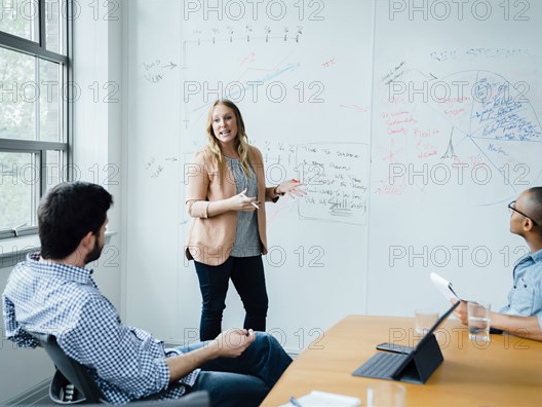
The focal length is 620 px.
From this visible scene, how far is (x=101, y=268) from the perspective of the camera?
12.9ft

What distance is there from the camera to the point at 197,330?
4091mm

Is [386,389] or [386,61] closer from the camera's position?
[386,389]

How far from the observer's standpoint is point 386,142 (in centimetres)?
374

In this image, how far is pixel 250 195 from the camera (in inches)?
135

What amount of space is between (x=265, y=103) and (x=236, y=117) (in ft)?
1.90

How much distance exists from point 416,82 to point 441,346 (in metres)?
2.18

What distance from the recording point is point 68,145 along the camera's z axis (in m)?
4.00

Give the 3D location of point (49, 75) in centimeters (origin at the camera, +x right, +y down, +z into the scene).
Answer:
(-135, -78, 382)

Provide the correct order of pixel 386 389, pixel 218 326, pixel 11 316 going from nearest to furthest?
pixel 386 389
pixel 11 316
pixel 218 326

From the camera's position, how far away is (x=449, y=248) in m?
3.71

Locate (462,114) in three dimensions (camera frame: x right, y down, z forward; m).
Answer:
(1.14, -0.53, 3.65)

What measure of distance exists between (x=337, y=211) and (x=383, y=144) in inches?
19.6

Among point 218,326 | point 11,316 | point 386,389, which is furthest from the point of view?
point 218,326

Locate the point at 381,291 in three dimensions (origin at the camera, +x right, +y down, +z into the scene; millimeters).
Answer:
(683, 543, 3815)

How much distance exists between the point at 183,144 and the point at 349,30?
1.29 meters

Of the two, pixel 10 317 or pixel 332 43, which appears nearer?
pixel 10 317

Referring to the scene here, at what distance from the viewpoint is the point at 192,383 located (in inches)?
76.1

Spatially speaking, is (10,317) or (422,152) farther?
(422,152)

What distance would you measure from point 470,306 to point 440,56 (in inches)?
82.2

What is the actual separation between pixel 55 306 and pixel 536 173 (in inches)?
112

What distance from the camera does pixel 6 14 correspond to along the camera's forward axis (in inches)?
132

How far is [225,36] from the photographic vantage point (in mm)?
3949
